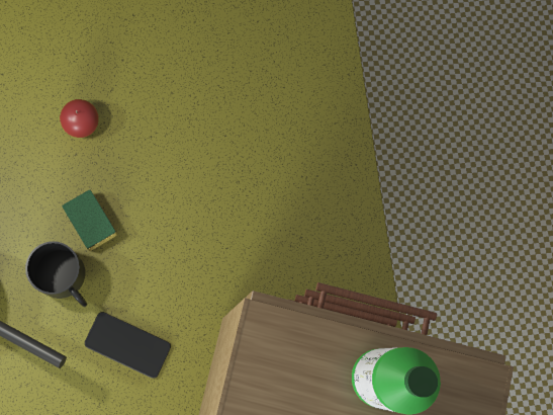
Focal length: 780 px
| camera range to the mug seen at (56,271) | 1.36 metres |
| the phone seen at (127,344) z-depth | 1.34 metres |
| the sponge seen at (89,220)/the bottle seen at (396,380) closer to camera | the bottle |
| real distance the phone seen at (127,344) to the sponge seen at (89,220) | 0.23 metres |
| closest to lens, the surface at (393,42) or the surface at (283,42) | the surface at (283,42) |
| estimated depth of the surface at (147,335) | 1.35 metres |
